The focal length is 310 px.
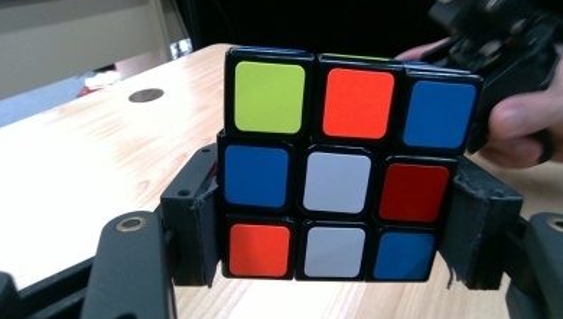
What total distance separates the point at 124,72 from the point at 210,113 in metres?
1.908

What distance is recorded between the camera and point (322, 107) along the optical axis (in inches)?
3.00

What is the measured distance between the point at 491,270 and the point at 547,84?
16.4cm

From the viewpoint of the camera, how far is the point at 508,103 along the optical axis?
0.178 metres

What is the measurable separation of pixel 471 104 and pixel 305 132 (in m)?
0.041

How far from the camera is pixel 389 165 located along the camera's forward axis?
78 mm

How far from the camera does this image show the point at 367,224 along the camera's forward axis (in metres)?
0.083

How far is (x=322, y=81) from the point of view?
2.93 inches

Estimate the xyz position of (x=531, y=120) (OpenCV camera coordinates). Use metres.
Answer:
(0.146, -0.023, 0.176)

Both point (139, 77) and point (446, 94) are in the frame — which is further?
point (139, 77)

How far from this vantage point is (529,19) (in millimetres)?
175

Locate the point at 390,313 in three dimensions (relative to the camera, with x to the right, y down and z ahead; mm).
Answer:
(64, 91, 181)

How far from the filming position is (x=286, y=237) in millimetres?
85

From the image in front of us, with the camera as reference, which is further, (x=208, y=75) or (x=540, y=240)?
(x=208, y=75)

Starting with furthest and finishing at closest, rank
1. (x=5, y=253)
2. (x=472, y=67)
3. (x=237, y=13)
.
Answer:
(x=237, y=13)
(x=5, y=253)
(x=472, y=67)

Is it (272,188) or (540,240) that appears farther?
(272,188)

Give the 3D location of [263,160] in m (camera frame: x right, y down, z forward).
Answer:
(-0.005, 0.000, 0.080)

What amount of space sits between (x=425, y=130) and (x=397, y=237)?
0.029m

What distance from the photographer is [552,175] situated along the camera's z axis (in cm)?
27.4

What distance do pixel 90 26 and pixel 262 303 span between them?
5.640 ft

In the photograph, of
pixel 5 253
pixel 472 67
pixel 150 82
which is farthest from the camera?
pixel 150 82

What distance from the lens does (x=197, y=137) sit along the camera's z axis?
35.4 centimetres

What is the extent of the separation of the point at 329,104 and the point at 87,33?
177.5 centimetres
